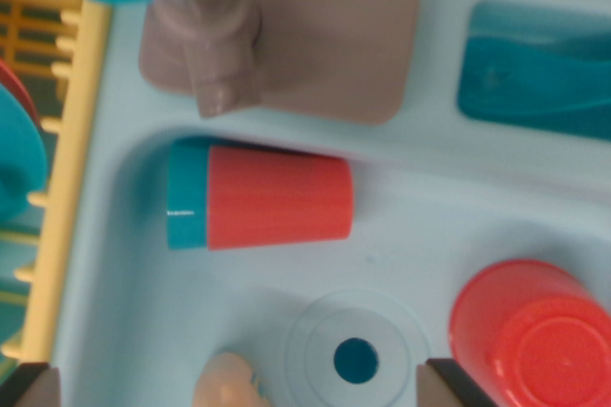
<question>Should I tell a person facing the camera to turn to their right from the detergent to find the red cup?</question>
<answer>No.</answer>
<question>If I tell you to grab whichever is farther right in the image, which do you take, the drain or the grey faucet?</question>
<answer>The drain.</answer>
<question>Which of the red cup or the grey faucet would a wiper moving downward from the image's top border reach sooner?</question>
<answer>The grey faucet.</answer>
<question>If you covered the half of the photo that doesn't show the red cup, which half would stay visible, right or left?</question>
<answer>Right.</answer>
<question>What sign is the yellow dish rack @ <76, 148>'s horizontal offset from centre if leftward counts as positive, positive or negative?</question>
<answer>Positive.</answer>
<question>In top-left-origin pixel coordinates, is the y of the drain minus the y of the grey faucet positive or negative?</question>
<answer>Positive.</answer>
